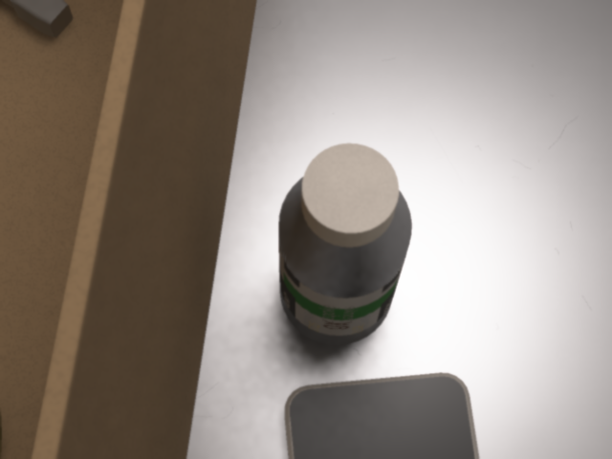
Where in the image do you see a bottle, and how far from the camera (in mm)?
[342,244], 349 mm

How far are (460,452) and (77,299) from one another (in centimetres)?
23.6

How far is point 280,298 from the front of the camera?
1.450 ft

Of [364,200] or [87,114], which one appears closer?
[364,200]

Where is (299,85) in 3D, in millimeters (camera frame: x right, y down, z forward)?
(-3, -61, 477)

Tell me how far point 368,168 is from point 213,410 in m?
0.13

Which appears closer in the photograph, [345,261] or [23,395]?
[345,261]

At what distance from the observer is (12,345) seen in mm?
433

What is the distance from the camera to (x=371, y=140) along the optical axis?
18.44 inches

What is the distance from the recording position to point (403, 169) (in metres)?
0.46

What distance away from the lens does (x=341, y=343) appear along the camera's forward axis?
0.44 meters

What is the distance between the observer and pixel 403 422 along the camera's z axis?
419 mm

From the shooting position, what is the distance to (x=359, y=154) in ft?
1.14

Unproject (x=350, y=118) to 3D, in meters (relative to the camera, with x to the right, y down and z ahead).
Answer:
(0.019, -0.047, 0.472)

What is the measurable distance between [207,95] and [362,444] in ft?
0.48

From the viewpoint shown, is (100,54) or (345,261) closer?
(345,261)

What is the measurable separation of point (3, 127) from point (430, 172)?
179 mm

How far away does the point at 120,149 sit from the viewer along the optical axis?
0.755 feet
